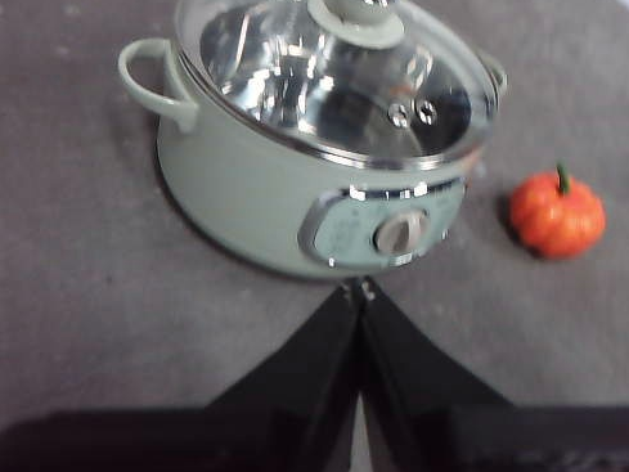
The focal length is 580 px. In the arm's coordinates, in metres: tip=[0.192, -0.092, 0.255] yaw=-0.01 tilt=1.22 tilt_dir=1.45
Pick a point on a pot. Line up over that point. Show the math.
Pot: pixel (259, 190)
Going straight down, the gripper lands: below the picture
Error right in the picture ≈ -0.021 m
Error up in the picture ≈ 0.191 m
Picture right, in the arm's axes = (cos(yaw), sin(yaw)) = (cos(-0.01), sin(-0.01)) = (1.000, -0.010)
Picture up, in the arm's axes = (-sin(yaw), cos(yaw)) = (0.010, 1.000)
Move = error right · picture right + error up · picture up = -0.021 · (1.000, -0.010) + 0.191 · (0.010, 1.000) = (-0.019, 0.191) m
Goal = tip + move = (0.192, -0.092) + (-0.019, 0.191) = (0.173, 0.099) m
Length of the move = √((-0.019)² + 0.191²) = 0.192 m
Lined up before moving (within 0.02 m)? 0.192 ≥ 0.02, so no
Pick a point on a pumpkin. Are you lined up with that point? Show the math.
Pumpkin: pixel (558, 216)
Going straight down, the gripper lands: below the picture
Error right in the picture ≈ 0.237 m
Error up in the picture ≈ 0.275 m
Picture right, in the arm's axes = (cos(yaw), sin(yaw)) = (cos(-0.01), sin(-0.01)) = (1.000, -0.010)
Picture up, in the arm's axes = (-sin(yaw), cos(yaw)) = (0.010, 1.000)
Move = error right · picture right + error up · picture up = 0.237 · (1.000, -0.010) + 0.275 · (0.010, 1.000) = (0.240, 0.273) m
Goal = tip + move = (0.192, -0.092) + (0.240, 0.273) = (0.432, 0.181) m
Length of the move = √(0.240² + 0.273²) = 0.363 m
Lined up (within 0.02 m)? 0.363 ≥ 0.02, so no
